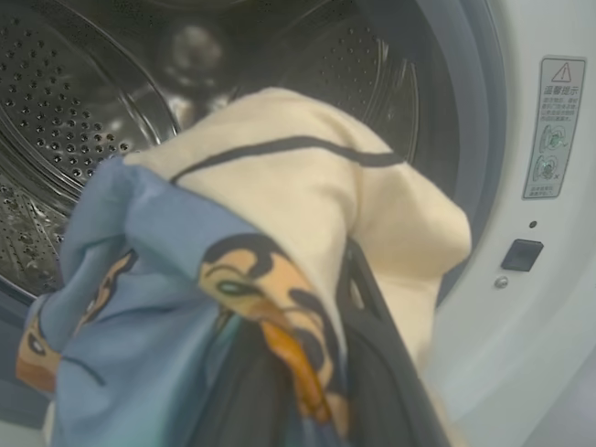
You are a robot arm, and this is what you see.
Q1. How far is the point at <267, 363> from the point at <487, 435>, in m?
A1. 0.339 m

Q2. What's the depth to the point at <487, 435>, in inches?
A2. 13.5 in

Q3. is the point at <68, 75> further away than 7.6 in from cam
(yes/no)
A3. yes

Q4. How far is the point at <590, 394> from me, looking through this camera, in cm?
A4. 85.5 cm

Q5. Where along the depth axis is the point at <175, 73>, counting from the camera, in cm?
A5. 47.8 cm

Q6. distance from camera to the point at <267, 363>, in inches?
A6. 2.8 in

